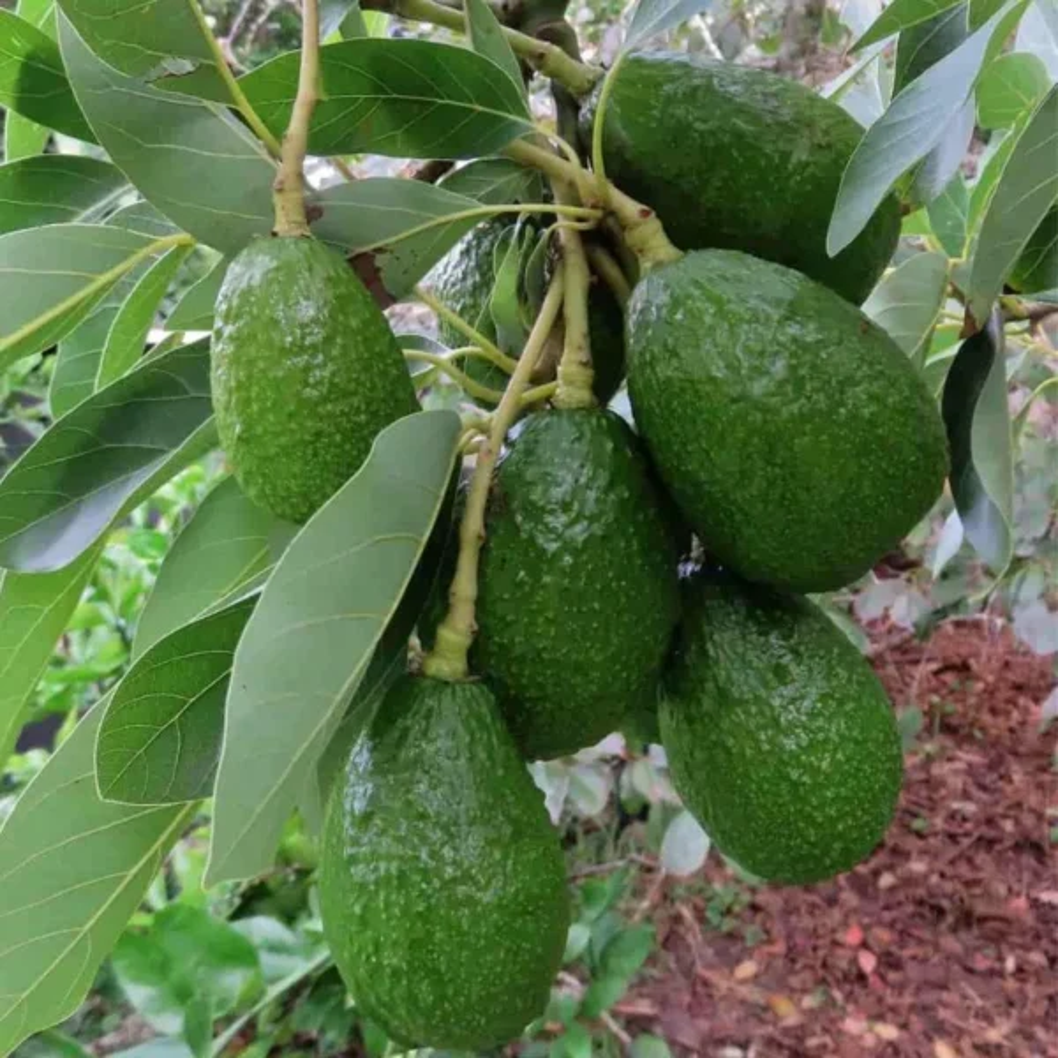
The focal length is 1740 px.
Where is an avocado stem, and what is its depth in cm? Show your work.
Location: (476, 503)
Edge pixels: (438, 676), (558, 267)
Span in pixels = √((558 - 438)² + (676 - 267)²) = 426 px
True span ≈ 13.5 cm
Depth = focal length · true span / span in pixels = 1740 · 13.5 / 426 = 55.1 cm
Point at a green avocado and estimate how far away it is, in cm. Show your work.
Location: (443, 873)
Edge pixels: (422, 679), (461, 1046)
Span in pixels = √((461 - 422)² + (1046 - 679)²) = 369 px
True span ≈ 11.2 cm
Depth = focal length · true span / span in pixels = 1740 · 11.2 / 369 = 52.8 cm
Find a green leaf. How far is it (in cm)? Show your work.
Location: (323, 633)
Edge pixels: (207, 877), (425, 411)
Span in pixels = √((425 - 207)² + (877 - 411)²) = 514 px
True span ≈ 14.6 cm
Depth = focal length · true span / span in pixels = 1740 · 14.6 / 514 = 49.4 cm
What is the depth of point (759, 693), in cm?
59.2
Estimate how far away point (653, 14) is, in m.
0.621
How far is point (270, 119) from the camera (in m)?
0.575
